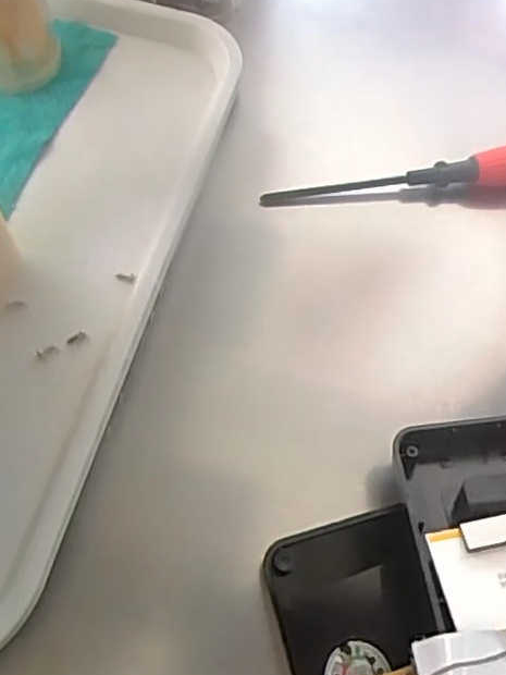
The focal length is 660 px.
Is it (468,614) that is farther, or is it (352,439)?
(352,439)

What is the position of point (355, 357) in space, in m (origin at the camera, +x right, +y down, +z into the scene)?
(0.123, 0.022, 0.804)

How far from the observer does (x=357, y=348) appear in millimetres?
802

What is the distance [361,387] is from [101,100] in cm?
50.5

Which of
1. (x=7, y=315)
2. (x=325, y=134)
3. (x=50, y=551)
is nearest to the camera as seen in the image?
(x=50, y=551)

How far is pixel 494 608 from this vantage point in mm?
272

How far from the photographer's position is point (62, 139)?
0.399m

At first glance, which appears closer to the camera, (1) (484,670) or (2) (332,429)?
(1) (484,670)

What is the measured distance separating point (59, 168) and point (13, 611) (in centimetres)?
23.6

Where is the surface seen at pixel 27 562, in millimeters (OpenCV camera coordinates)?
(-97, 95, 300)

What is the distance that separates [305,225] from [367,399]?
0.727 ft

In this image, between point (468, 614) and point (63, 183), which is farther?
point (63, 183)

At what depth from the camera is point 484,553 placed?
28.2 centimetres

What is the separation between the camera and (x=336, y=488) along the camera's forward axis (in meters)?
0.816

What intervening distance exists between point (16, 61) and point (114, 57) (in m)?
0.062

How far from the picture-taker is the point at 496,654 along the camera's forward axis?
0.256 metres

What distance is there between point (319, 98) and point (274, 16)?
0.370 feet

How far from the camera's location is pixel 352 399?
0.812 metres

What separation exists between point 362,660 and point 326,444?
517mm

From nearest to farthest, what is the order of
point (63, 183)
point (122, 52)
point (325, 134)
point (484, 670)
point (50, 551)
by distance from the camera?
1. point (484, 670)
2. point (50, 551)
3. point (63, 183)
4. point (122, 52)
5. point (325, 134)

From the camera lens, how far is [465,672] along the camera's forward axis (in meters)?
0.256

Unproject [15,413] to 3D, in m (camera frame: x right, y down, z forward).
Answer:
(-0.116, 0.036, 0.332)

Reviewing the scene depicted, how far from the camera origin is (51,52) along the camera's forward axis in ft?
1.378
